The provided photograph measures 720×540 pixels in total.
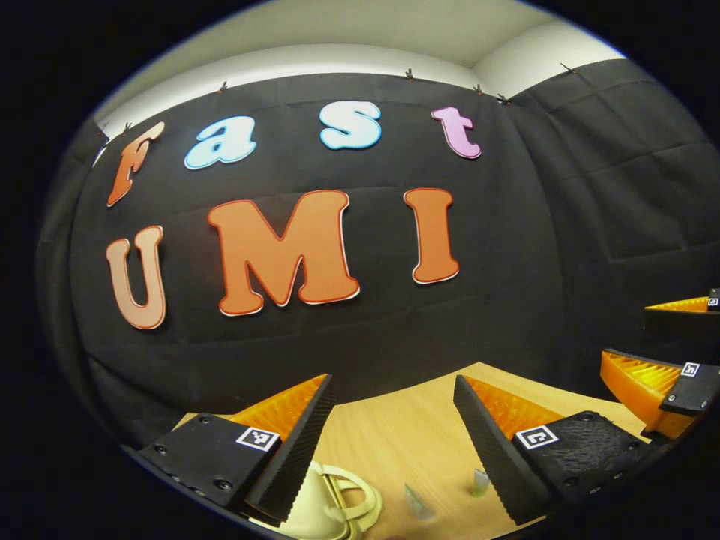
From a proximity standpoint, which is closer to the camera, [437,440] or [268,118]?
[437,440]

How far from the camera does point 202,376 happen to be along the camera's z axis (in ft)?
1.91

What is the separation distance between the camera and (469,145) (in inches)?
33.16

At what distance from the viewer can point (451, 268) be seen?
772 mm

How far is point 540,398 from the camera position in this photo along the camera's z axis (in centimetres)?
49.1

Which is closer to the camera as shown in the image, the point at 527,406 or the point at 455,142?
the point at 527,406

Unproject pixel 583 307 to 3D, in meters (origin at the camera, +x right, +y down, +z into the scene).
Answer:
(0.971, 0.190, 0.704)

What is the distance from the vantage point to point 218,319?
0.60 metres

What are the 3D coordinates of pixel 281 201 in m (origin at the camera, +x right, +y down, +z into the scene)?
(-0.235, -0.226, 0.655)

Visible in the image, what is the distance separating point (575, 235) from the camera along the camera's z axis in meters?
0.73

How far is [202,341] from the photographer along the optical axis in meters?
0.58

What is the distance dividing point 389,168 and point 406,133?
22.0 cm

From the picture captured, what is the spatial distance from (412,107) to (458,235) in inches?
26.57

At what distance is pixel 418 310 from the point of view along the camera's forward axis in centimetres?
74.0

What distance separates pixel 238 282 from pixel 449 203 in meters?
0.75

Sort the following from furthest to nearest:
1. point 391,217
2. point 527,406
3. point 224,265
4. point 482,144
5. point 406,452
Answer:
point 482,144 → point 391,217 → point 224,265 → point 406,452 → point 527,406

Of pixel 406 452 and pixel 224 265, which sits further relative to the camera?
pixel 224 265

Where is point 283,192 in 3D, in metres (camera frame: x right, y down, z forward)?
(-0.234, -0.259, 0.658)

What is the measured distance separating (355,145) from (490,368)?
3.438ft

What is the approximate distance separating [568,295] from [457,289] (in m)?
0.62

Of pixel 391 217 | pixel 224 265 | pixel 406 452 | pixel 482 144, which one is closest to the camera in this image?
pixel 406 452

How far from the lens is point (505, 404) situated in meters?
0.09

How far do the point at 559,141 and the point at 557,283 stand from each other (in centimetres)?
82.9
